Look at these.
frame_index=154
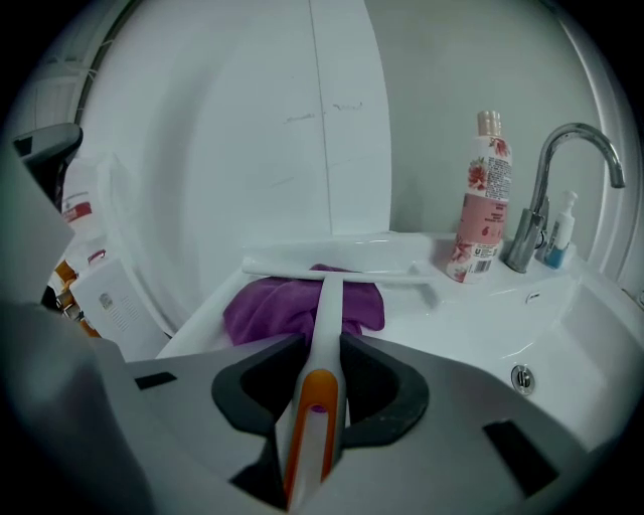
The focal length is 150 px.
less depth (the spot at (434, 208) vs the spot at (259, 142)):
the spot at (259, 142)
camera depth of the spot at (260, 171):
21.6 centimetres
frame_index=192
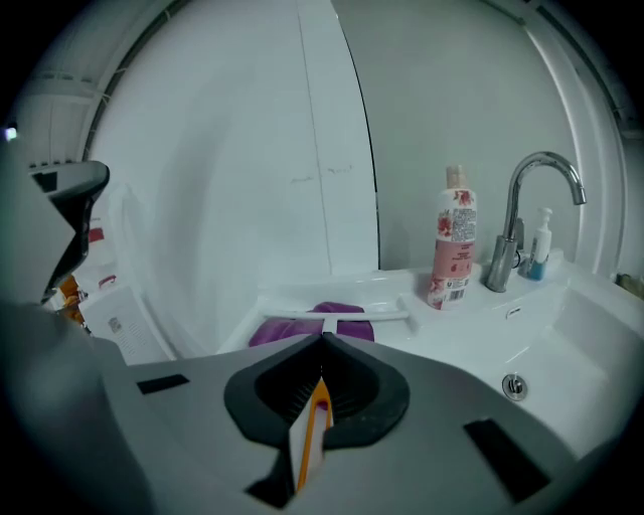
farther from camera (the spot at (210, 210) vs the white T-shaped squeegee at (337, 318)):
the spot at (210, 210)
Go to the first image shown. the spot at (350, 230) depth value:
23.9 centimetres
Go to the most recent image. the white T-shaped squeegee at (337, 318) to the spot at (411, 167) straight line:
42.0 centimetres
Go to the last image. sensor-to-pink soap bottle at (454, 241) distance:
16.6 centimetres
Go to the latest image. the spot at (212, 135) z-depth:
24.7 centimetres
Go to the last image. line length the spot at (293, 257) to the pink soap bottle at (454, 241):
27.0 centimetres
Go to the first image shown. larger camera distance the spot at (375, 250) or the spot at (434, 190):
the spot at (434, 190)
